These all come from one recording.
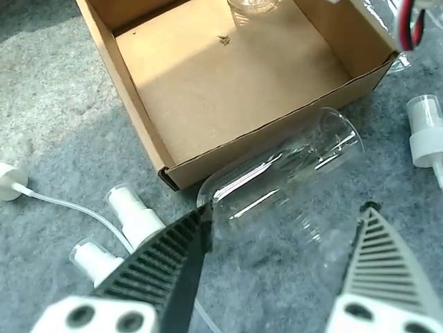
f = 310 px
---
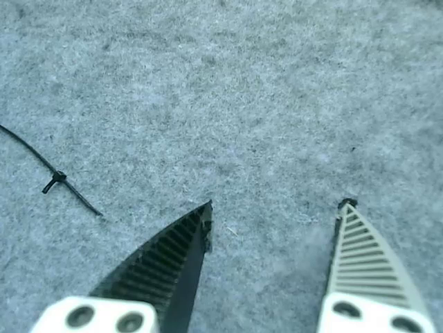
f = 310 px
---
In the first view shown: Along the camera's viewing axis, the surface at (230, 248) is 193 millimetres out.
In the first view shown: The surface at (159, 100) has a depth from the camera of 230 millimetres.
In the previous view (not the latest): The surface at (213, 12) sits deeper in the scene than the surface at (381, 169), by 52 millimetres.
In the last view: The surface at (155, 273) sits 91 millimetres from the camera.
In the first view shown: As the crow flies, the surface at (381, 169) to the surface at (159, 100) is 158 millimetres.
